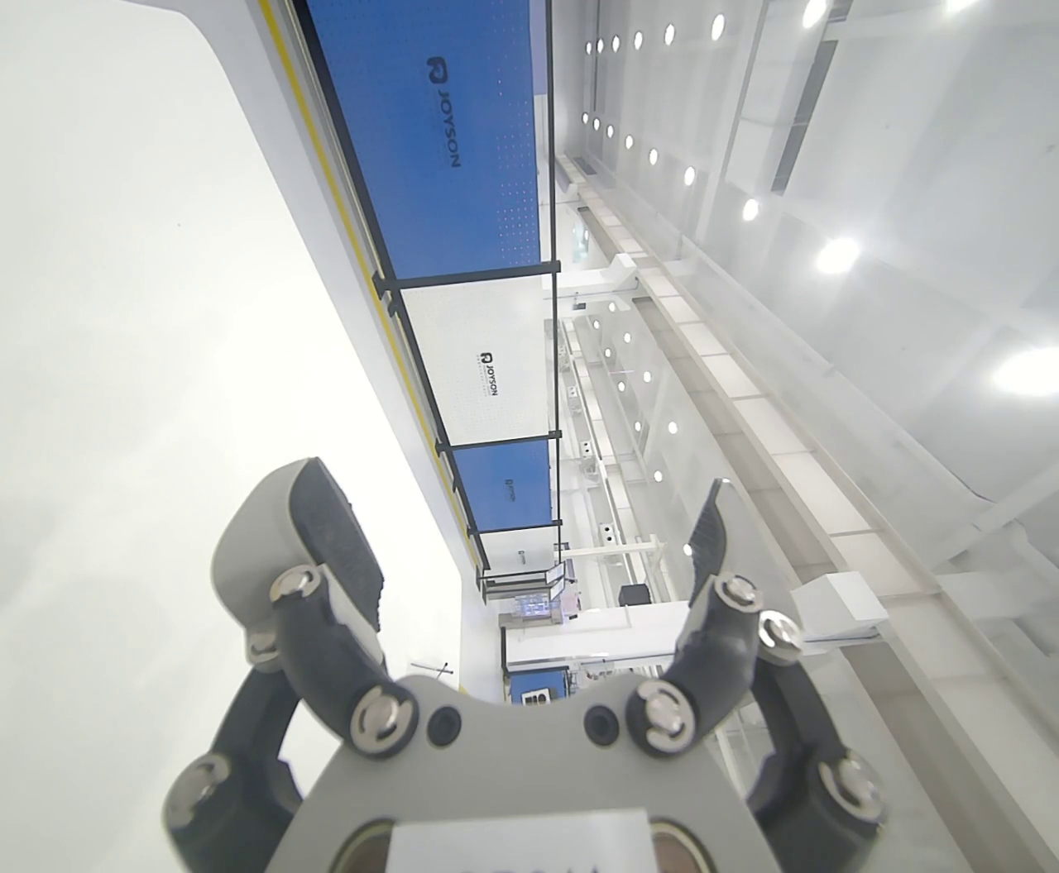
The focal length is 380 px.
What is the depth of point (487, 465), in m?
3.166
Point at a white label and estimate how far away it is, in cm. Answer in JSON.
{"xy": [612, 841], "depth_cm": 4.5}
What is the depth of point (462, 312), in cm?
226.9
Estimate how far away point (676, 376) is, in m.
4.743
